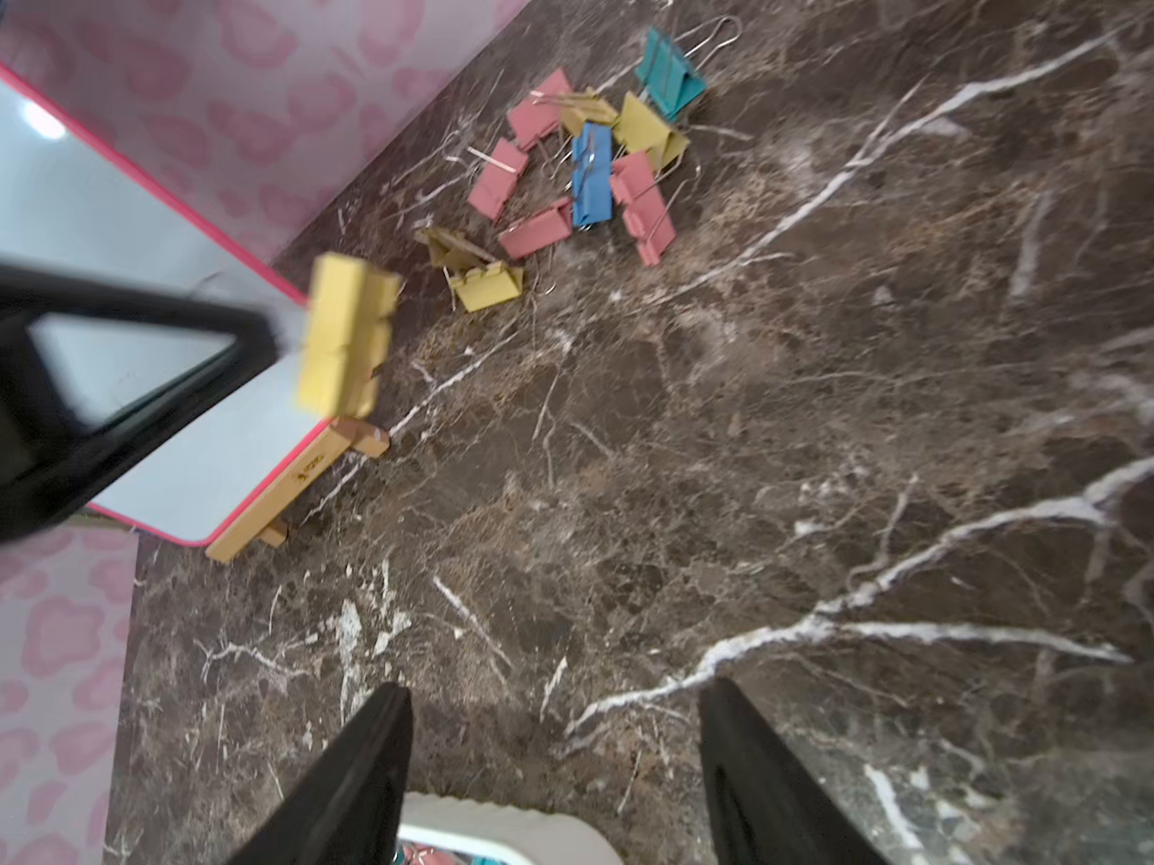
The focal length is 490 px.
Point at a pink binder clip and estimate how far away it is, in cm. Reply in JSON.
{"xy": [535, 232], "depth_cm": 33.5}
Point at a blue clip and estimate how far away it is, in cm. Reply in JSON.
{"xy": [593, 151], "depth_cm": 30.9}
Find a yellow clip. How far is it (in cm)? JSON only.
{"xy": [353, 304], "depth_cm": 17.5}
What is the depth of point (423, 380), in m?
0.397
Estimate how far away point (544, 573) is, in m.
0.296
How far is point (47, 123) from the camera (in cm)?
24.4
